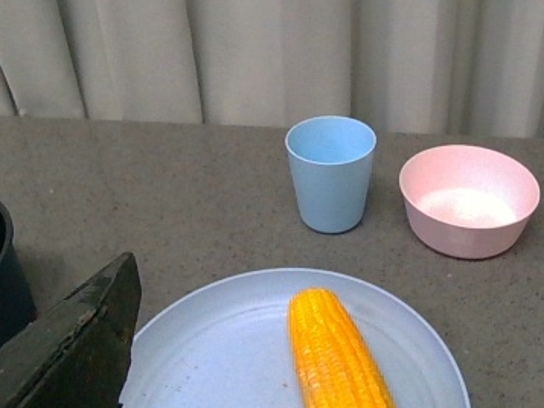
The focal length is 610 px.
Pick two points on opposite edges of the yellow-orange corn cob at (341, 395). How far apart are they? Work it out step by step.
True size ≈ 4.7 cm
Edge pixels: (306, 405), (385, 383)
Apparent size = √((385 - 306)² + (405 - 383)²) = 82 px
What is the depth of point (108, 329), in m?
0.087
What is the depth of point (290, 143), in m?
0.525
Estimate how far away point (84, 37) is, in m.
0.686
